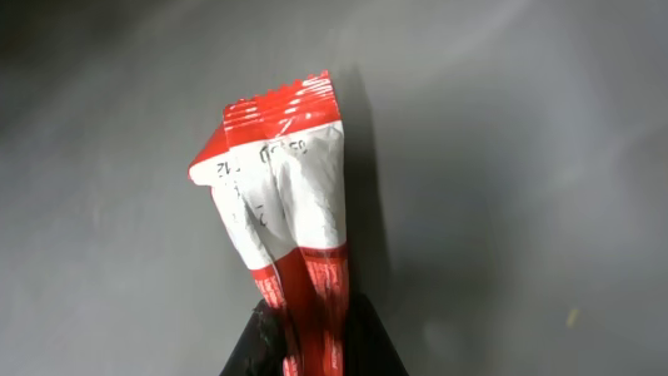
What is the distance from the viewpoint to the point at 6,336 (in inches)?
4.09

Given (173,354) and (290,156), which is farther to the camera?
(173,354)

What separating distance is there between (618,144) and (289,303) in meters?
0.076

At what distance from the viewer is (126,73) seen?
0.089 metres

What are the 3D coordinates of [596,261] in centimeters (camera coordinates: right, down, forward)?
(5.9, 1.6, 9.2)

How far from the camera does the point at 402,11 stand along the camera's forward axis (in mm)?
83

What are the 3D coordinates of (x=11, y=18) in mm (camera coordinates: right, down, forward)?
(-72, -38, 87)

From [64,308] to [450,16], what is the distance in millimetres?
115

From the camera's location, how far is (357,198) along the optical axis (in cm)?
9.2

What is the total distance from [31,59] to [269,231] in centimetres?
6.8

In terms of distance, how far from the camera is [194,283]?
0.098 meters

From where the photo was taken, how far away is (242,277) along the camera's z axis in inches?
3.81

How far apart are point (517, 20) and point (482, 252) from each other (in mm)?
50

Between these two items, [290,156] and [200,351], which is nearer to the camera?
[290,156]

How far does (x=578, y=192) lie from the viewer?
89 mm

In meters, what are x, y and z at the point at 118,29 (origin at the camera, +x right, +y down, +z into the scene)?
(-0.048, -0.035, 0.087)

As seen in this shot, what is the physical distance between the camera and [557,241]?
0.300 feet

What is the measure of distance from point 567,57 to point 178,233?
0.094 meters

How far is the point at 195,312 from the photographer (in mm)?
99

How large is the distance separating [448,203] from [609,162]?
35mm
